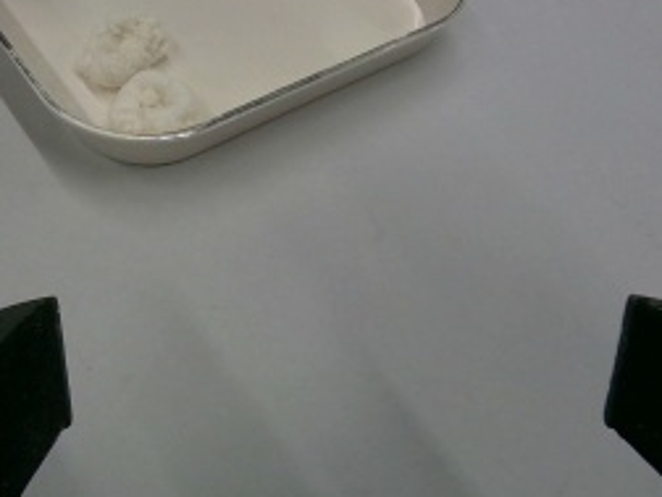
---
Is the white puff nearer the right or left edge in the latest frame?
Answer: left
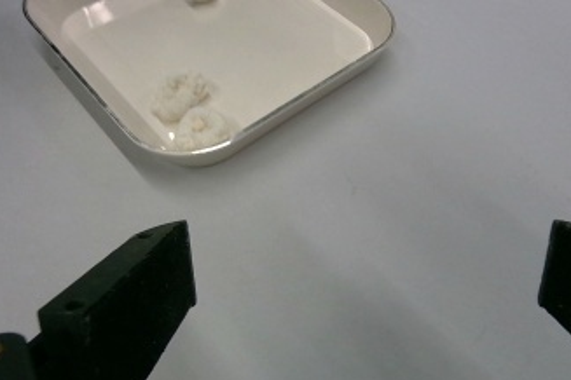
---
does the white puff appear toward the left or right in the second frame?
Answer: left
